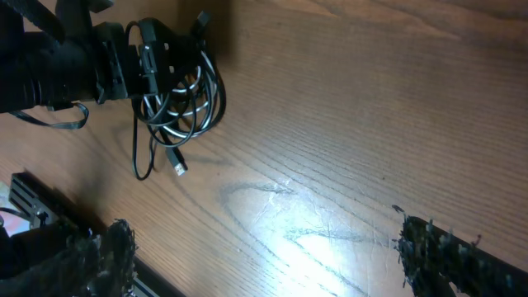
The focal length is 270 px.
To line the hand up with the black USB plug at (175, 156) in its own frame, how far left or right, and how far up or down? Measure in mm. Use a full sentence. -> To center the black USB plug at (175, 156) on the tool axis, the gripper moves 111 millimeters left and 80 millimeters down.
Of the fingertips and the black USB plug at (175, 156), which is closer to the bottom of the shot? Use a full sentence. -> The fingertips are closer to the bottom edge than the black USB plug at (175, 156).
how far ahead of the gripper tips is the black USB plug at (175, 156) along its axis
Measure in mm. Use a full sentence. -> The approach-axis offset between the TCP and the black USB plug at (175, 156) is 231 millimeters.
